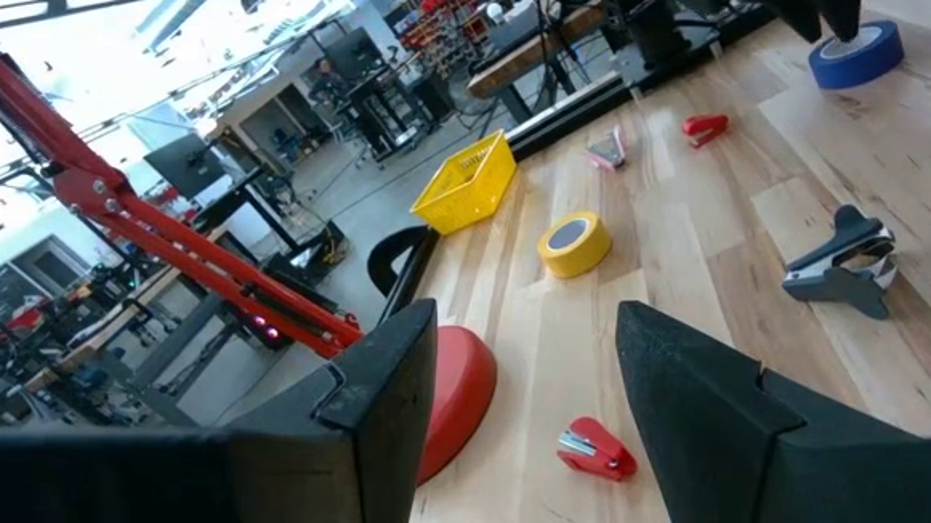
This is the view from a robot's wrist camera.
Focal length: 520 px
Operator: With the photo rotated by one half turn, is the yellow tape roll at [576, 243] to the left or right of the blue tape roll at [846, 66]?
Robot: right
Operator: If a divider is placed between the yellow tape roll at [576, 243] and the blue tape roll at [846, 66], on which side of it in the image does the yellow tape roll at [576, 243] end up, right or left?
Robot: left
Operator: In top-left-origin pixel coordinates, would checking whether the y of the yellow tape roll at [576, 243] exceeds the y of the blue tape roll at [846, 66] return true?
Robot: yes
